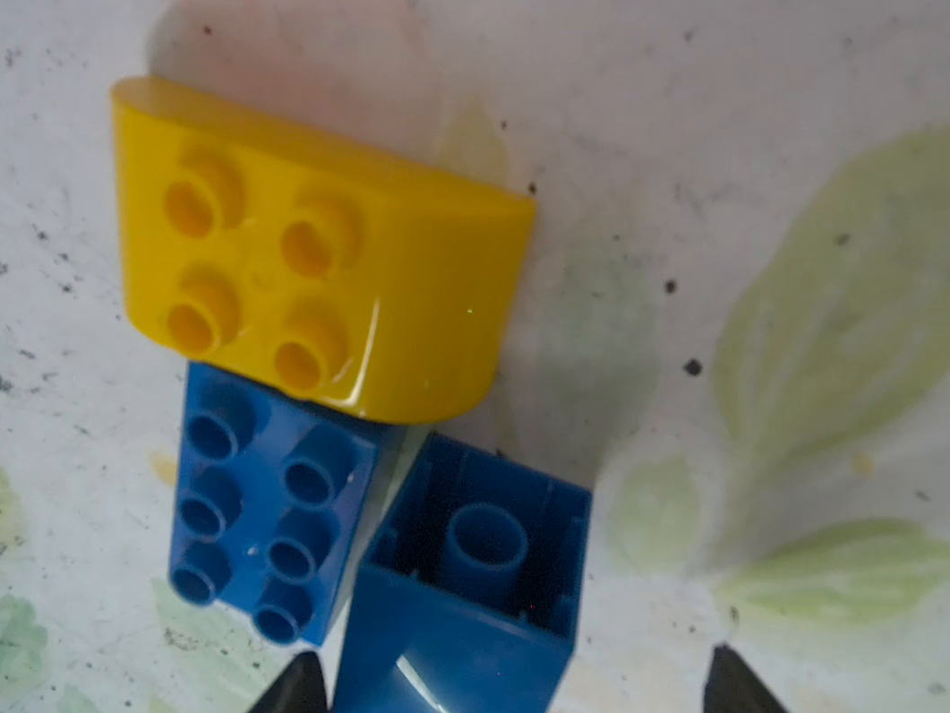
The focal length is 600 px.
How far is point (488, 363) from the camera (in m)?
0.093
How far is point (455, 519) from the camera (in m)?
0.088
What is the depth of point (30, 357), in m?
0.126
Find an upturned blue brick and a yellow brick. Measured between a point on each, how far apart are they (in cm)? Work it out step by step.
Upturned blue brick: at (463, 608), depth ≈ 8.4 cm
Yellow brick: at (324, 245), depth ≈ 7.8 cm
Difference across the image ≈ 5.0 cm
Depth difference = 8.4 − 7.8 = 0.6 cm
Straight-line distance = √(difference across the image² + depth difference²) = √(5.0² + 0.6²) = 5.0 cm
